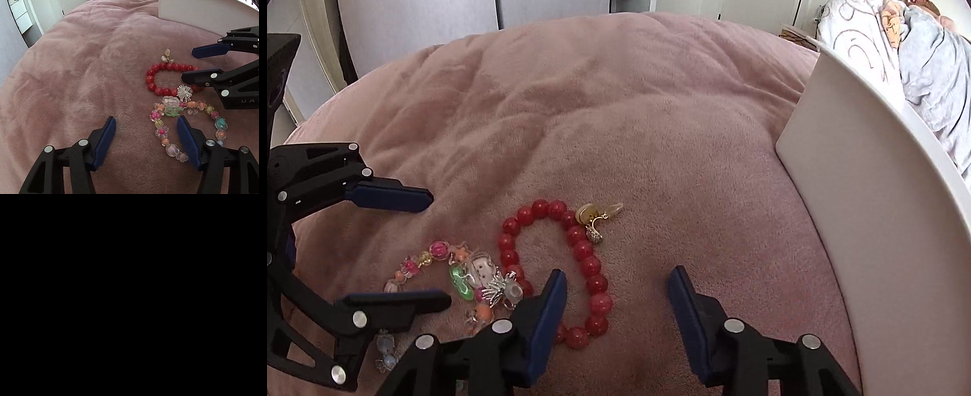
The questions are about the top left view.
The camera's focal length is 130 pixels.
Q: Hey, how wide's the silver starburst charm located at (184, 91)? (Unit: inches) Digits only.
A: 0.7
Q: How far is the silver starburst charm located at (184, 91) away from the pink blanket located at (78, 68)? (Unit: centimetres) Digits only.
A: 14.5
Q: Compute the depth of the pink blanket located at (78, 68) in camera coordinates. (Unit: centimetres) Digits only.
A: 16.0
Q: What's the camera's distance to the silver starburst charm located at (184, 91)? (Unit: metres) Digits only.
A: 0.136
